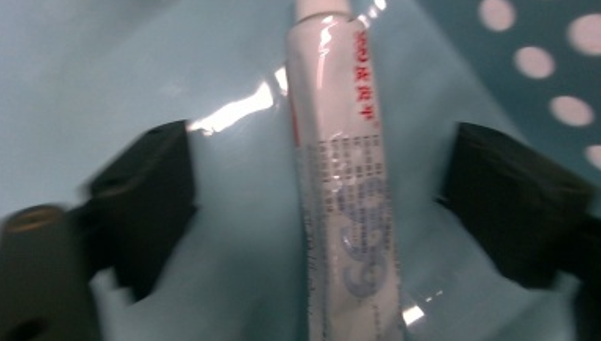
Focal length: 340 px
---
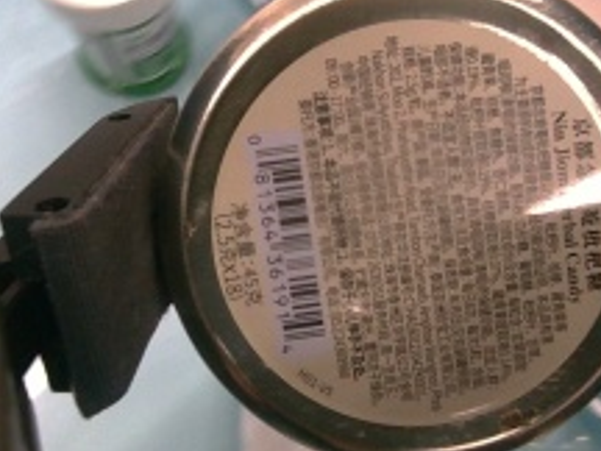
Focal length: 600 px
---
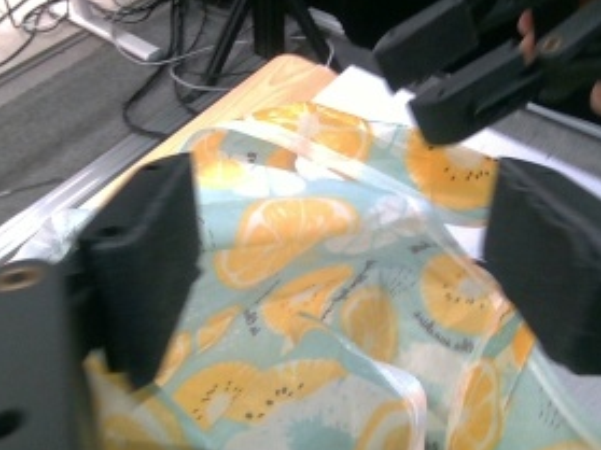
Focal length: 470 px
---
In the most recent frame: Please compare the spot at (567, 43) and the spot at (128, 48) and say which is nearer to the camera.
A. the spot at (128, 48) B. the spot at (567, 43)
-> B.
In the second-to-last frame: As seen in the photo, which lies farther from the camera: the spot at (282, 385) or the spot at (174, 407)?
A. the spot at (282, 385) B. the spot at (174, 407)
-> B.
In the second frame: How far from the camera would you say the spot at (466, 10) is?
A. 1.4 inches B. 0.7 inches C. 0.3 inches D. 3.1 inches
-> D.
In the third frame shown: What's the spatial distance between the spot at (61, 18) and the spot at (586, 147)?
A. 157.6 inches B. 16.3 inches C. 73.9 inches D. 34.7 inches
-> C.
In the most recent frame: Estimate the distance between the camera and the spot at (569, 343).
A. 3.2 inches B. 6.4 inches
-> A.
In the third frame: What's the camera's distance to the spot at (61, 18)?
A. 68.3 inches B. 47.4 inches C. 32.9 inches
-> A.
